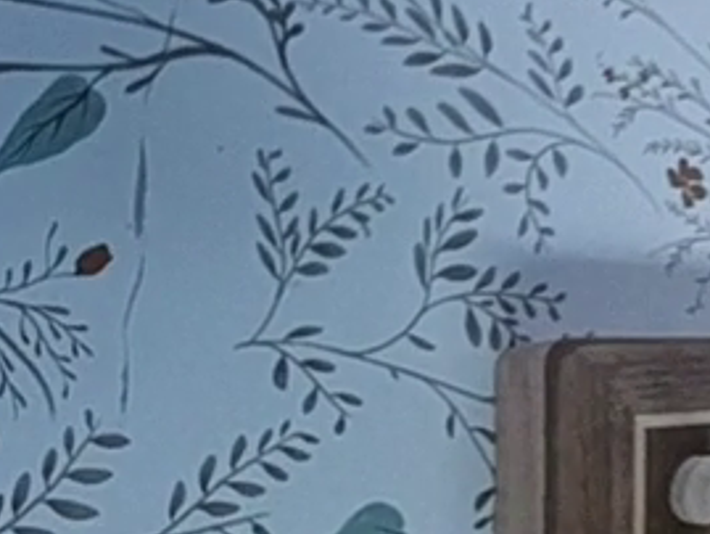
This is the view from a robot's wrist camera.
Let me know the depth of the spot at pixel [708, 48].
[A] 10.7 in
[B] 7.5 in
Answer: A
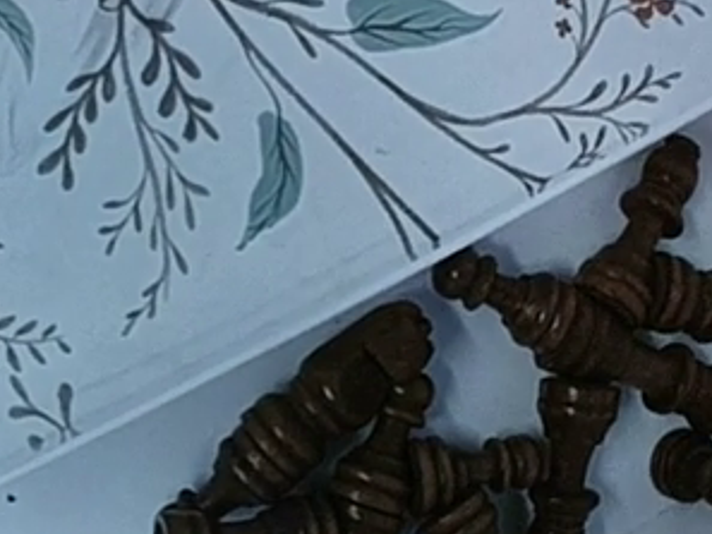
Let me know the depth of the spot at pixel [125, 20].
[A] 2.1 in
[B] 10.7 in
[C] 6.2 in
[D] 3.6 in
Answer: C
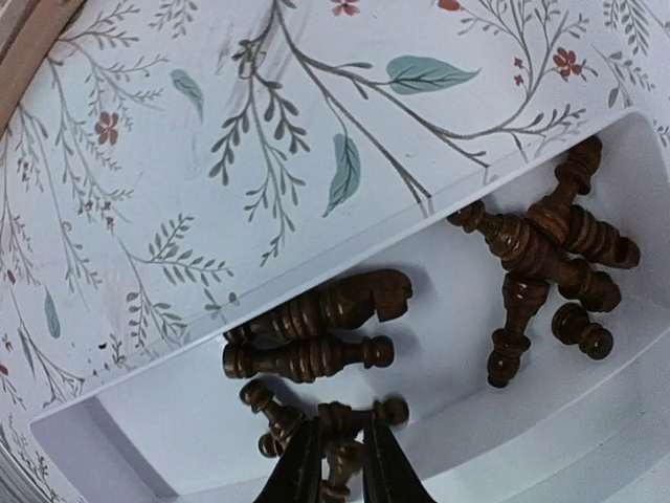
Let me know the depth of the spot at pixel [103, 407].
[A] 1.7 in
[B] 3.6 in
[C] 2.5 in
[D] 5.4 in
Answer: D
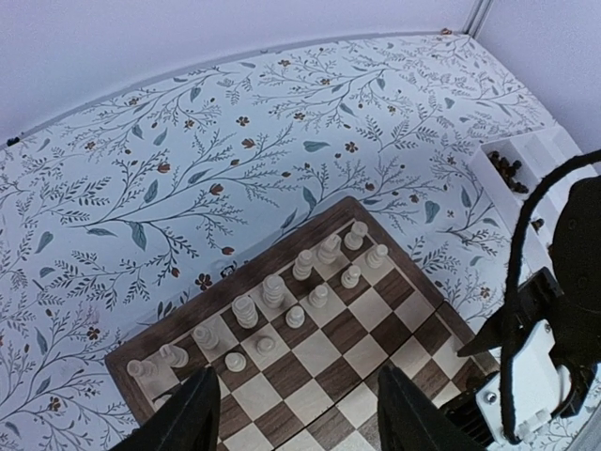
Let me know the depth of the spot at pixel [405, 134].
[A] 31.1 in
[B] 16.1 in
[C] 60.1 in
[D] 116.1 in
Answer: B
